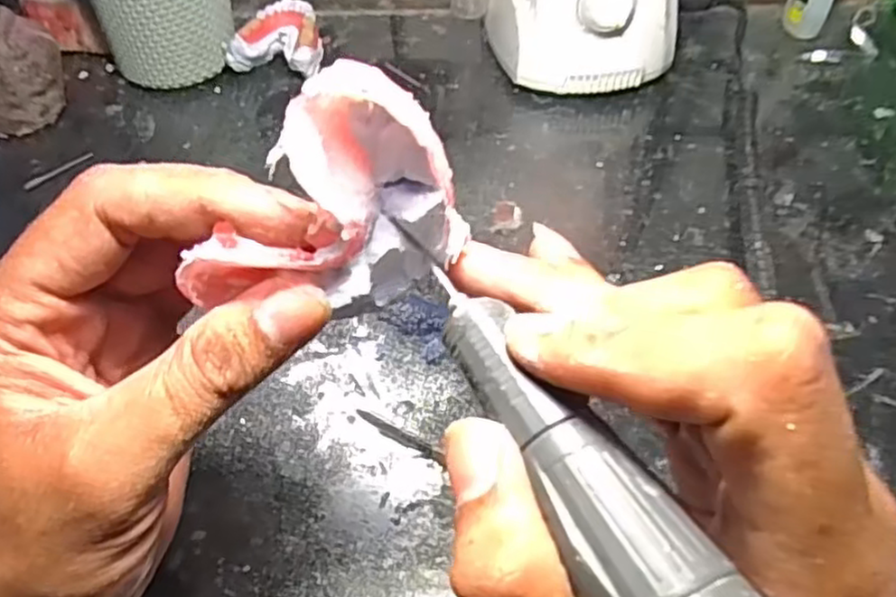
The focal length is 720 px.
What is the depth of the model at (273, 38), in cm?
50.7
